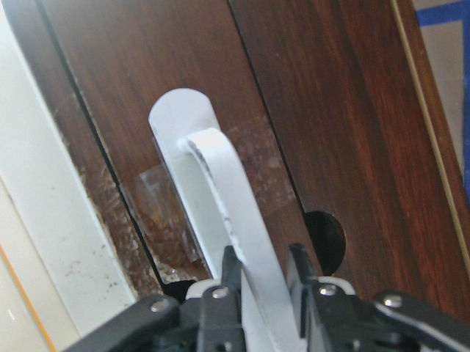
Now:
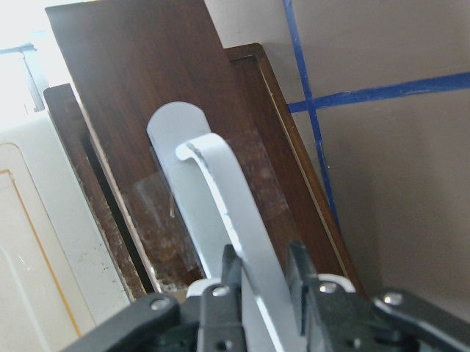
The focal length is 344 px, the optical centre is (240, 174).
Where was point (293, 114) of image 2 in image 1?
[425, 28]
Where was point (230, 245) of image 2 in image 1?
moved
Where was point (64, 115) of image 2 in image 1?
[30, 12]
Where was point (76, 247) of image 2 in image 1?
[62, 252]
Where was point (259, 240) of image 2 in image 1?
moved
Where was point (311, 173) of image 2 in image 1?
[442, 131]
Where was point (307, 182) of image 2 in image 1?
[435, 146]
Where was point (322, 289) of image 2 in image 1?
on the gripper
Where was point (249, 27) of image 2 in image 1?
out of view
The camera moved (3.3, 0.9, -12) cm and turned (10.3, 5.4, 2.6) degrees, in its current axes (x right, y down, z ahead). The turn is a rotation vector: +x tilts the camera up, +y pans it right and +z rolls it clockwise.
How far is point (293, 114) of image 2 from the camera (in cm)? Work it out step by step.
In image 1: (425, 28)
Lens distortion: small
Without the rotation = (425, 28) rotated by (-10.3, -5.4, -2.6) degrees = (371, 94)
Disparity in x = 371 - 293 = 78 px
Pixels from centre = 371 - 240 = 131 px
Depth = (focal length * move right - pixels from centre * move ahead) / disparity = (344 * 3.3 - 131 * (-12)) / 78 = (1135.2 - (-1572)) / 78 = 2707.2 / 78 = 34.7 cm
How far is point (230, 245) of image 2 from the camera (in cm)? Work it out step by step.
In image 1: it moved, so can't triangulate
Depth ~ 14.8 cm
